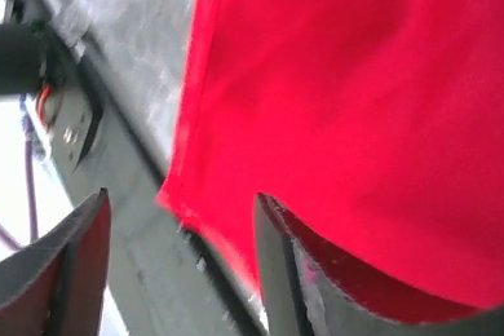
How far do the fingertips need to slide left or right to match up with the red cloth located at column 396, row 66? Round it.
Right by 7 cm
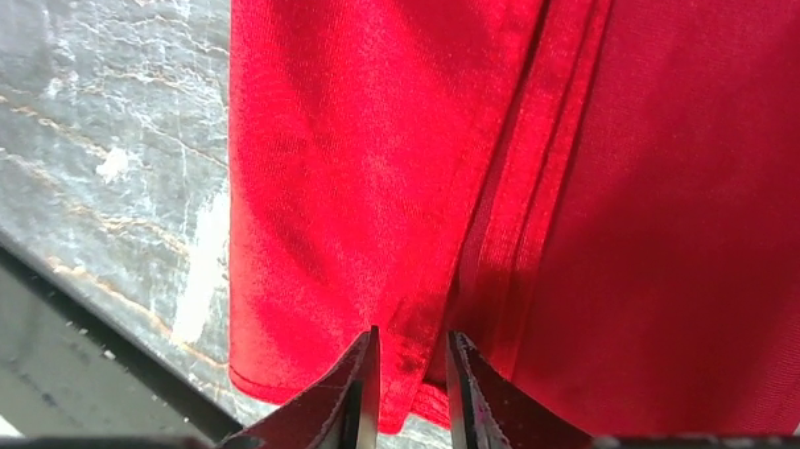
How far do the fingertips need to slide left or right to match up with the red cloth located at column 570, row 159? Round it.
Right by 4 cm
